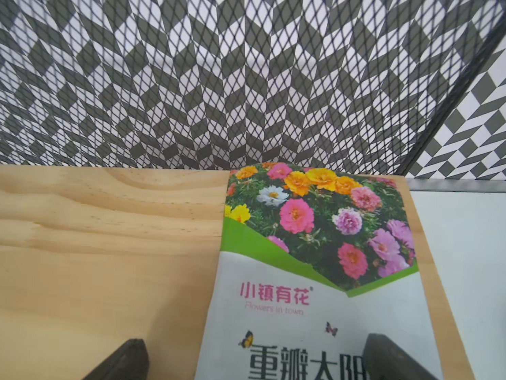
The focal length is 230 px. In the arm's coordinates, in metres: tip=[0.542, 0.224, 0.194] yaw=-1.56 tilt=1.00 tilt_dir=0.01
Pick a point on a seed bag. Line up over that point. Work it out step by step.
Seed bag: pixel (314, 284)
Where the gripper would land: (244, 344)
Error right in the image ≈ 0.034 m
Error up in the image ≈ 0.025 m
Image right, in the arm's axes = (cos(yaw), sin(yaw)) = (cos(-1.56), sin(-1.56)) = (0.011, -1.000)
Image up, in the arm's axes = (-sin(yaw), cos(yaw)) = (1.000, 0.011)
Move = error right × image right + error up × image up = 0.034 × (0.011, -1.000) + 0.025 × (1.000, 0.011) = (0.025, -0.034) m
Target = tip + move = (0.542, 0.224) + (0.025, -0.034) = (0.567, 0.190) m
Distance to move = √(0.025² + (-0.034)²) = 0.042 m
Lined up before moving (within 0.02 m)? 0.042 ≥ 0.02, so no
